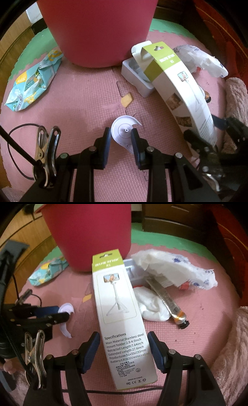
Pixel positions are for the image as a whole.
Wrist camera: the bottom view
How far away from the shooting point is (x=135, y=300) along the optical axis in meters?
0.113

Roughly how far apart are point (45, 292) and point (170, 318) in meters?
0.365

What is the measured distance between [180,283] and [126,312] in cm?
7.2

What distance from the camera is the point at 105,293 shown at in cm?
11.8

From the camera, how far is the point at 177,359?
6.3 centimetres

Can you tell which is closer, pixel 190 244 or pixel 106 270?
pixel 106 270

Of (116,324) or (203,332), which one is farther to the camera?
(203,332)

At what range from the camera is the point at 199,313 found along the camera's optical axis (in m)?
0.159

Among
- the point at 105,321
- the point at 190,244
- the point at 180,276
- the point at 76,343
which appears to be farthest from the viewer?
the point at 190,244

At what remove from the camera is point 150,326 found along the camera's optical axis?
159 millimetres

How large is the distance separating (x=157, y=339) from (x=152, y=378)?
0.047 metres

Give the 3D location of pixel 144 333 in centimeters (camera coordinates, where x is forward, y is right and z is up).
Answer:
(10.2, 2.3, -2.7)

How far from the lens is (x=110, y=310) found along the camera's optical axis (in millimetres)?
111

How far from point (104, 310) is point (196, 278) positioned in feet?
0.365

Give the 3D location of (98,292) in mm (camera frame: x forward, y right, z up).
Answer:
(119, -34, 21)

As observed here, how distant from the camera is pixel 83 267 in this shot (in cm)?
20.8

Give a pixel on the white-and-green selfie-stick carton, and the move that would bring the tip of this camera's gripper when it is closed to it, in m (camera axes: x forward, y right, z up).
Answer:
[119, 316], offset (-0.021, -0.006, 0.028)

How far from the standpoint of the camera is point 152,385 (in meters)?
0.111
